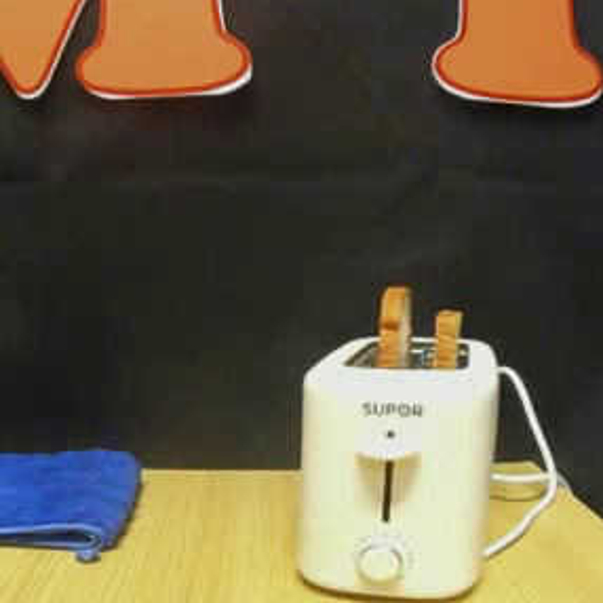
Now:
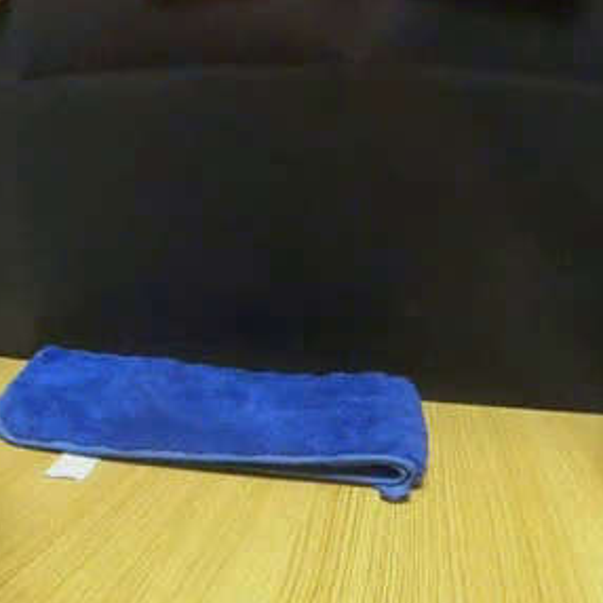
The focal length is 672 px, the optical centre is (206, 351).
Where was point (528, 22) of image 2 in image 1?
[209, 119]
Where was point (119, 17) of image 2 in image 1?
out of view
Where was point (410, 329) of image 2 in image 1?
[128, 410]
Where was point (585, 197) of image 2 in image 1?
[263, 279]
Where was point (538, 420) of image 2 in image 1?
[257, 481]
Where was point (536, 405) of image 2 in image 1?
[248, 466]
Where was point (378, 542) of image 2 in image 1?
[61, 598]
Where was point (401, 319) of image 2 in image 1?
[113, 399]
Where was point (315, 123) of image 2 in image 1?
[22, 233]
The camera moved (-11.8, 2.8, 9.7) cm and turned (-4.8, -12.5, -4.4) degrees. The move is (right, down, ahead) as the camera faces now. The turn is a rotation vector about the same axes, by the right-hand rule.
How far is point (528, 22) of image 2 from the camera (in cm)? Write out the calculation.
In image 1: (209, 119)
Lens distortion: too large to triangulate
Depth ≈ 42.9 cm
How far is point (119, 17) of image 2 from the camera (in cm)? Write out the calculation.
In image 1: out of view, so can't triangulate
Depth ≈ 54.5 cm
